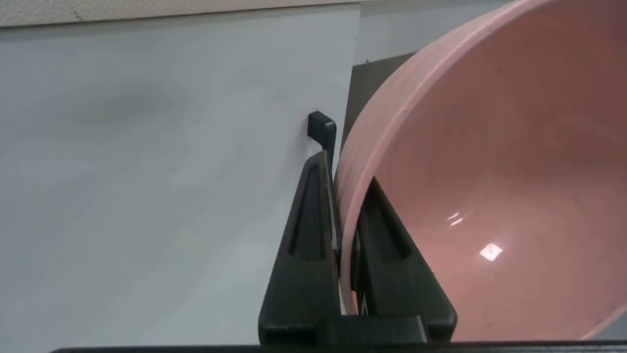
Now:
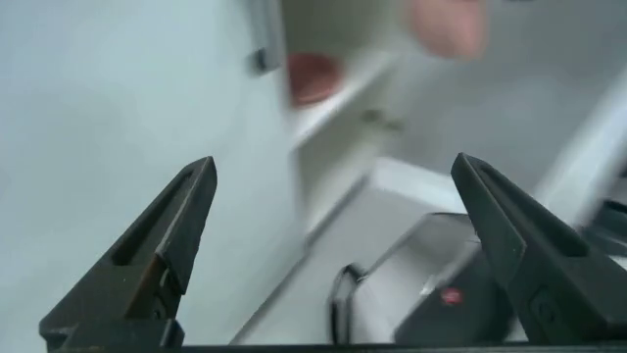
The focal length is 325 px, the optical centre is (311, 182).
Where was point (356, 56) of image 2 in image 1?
hidden
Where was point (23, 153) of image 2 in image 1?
[34, 286]
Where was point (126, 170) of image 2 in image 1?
[145, 299]
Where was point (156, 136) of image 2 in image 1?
[190, 267]
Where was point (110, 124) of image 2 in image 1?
[145, 256]
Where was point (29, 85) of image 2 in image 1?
[73, 220]
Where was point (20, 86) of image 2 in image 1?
[62, 222]
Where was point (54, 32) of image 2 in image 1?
[122, 171]
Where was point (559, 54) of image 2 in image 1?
out of view
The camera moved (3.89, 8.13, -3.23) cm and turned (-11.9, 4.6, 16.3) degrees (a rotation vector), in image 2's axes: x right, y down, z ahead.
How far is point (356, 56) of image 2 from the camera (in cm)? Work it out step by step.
Same point in image 1: hidden, so can't triangulate
Depth ≈ 68.9 cm
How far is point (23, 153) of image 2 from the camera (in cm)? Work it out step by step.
Same point in image 1: (34, 286)
Lens distortion: small
Without the rotation = (34, 286) rotated by (11.9, -4.6, -16.3) degrees = (40, 296)
Parallax in y = 296 - 153 = 143 px
Pixels from centre = 296 - 182 = 114 px
Depth = (focal length · move down - pixels from centre · move ahead) / parallax = (325 · 8.13 - 114 · (-3.23)) / 143 = (2642.25 - (-368.22)) / 143 = 3010.47 / 143 = 21.1 cm
